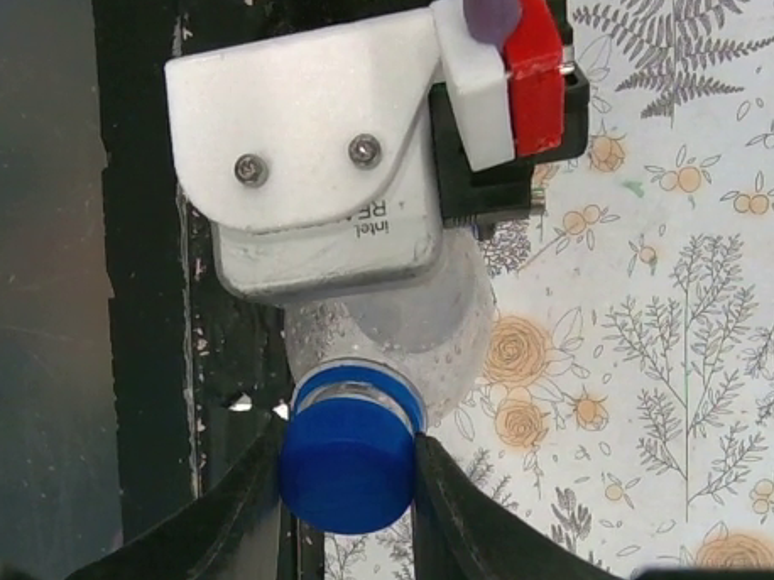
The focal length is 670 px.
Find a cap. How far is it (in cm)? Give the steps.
Location: (348, 448)
Endpoints: (347, 398), (347, 533)
Size in the image = 533 − 398 = 135 px
True size ≈ 2.9 cm
Distance from the camera = focal length × true size ÷ size in the image = 670 × 2.9 ÷ 135 = 14.4 cm
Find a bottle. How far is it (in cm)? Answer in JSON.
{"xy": [425, 327], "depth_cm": 19.2}
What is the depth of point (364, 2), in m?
0.159
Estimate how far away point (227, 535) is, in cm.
9.0
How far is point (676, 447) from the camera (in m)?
0.362
